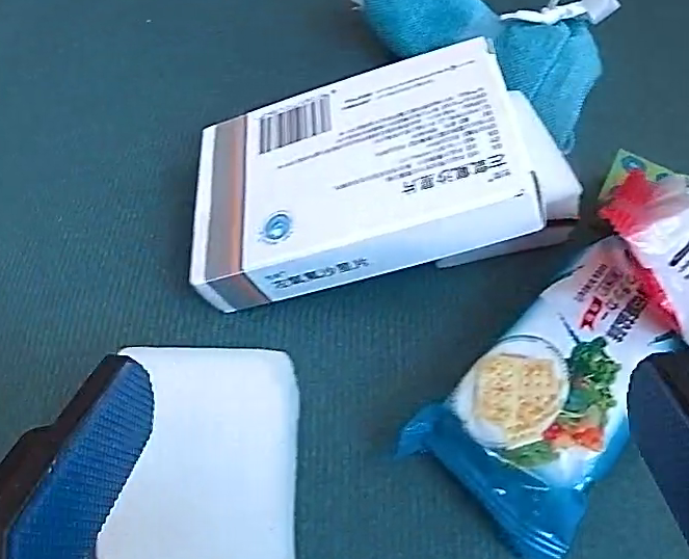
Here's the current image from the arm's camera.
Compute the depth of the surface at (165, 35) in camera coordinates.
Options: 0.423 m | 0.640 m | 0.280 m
0.280 m

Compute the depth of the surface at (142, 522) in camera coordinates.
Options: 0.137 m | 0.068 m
0.137 m

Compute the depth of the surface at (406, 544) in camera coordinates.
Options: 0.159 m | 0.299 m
0.159 m

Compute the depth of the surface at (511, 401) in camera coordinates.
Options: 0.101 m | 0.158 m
0.158 m

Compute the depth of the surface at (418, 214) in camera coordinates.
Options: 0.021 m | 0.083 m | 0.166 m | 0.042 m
0.166 m

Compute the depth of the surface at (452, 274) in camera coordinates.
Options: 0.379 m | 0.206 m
0.206 m

